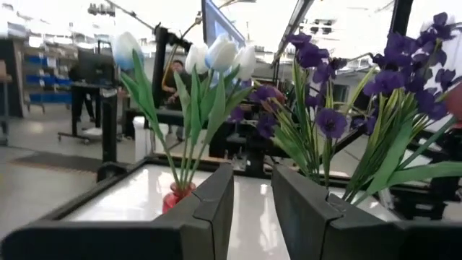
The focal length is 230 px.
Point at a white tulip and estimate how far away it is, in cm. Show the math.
Location: (221, 51)
Opposite edges: (213, 68), (228, 39)
Size in the image = √((228 - 213)² + (68 - 39)²) = 33 px
Actual size ≈ 4.2 cm
Depth = focal length · actual size / size in the image = 230 · 4.2 / 33 = 29.3 cm
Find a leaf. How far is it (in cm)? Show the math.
Location: (397, 150)
Opposite edges: (372, 193), (411, 123)
Size in the image = √((411 - 372)² + (193 - 123)²) = 80 px
Actual size ≈ 9.2 cm
Depth = focal length · actual size / size in the image = 230 · 9.2 / 80 = 26.4 cm
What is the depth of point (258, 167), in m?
0.79
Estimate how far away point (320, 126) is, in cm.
26.0
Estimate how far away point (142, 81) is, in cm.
28.5
